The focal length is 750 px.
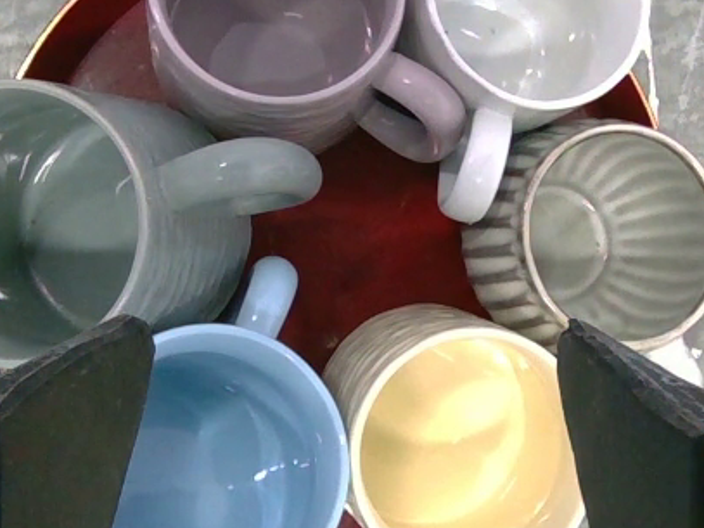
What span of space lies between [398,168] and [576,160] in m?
0.08

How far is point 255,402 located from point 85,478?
195 millimetres

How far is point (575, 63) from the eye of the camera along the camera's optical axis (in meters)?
0.30

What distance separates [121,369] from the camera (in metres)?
0.14

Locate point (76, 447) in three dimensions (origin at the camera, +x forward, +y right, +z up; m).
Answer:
(0.116, -0.042, -0.028)

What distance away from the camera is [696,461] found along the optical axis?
0.08 m

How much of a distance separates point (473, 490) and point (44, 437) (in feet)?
0.83

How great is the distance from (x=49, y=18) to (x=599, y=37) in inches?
9.32

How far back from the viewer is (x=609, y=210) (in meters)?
0.34

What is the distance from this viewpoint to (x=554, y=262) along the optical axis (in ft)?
1.15

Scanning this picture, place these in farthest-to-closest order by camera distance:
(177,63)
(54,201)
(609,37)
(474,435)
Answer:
(474,435), (54,201), (609,37), (177,63)

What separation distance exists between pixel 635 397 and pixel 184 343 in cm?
17.9

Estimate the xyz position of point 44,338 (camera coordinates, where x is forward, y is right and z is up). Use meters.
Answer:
(0.280, -0.113, -0.027)

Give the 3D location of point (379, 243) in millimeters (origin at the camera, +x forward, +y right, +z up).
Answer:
(344, 13, 10)

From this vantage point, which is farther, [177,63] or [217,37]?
[217,37]

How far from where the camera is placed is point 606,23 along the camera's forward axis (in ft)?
0.95

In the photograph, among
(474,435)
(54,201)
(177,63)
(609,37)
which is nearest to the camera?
(177,63)

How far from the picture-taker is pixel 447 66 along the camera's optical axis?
265 mm

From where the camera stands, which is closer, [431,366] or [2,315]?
[2,315]

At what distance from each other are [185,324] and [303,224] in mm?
94

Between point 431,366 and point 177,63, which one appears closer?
point 177,63

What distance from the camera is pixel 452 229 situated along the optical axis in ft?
1.15

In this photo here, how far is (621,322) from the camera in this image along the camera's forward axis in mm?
308
